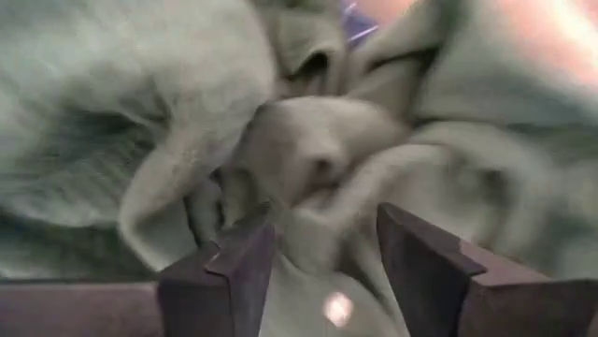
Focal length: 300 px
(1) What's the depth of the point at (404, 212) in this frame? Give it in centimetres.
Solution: 9
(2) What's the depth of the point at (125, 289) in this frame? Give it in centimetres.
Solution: 3
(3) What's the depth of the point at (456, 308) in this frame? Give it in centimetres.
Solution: 6
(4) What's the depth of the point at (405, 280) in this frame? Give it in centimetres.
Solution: 8
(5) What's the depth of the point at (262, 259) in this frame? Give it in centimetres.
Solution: 8
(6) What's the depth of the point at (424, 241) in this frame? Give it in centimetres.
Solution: 7
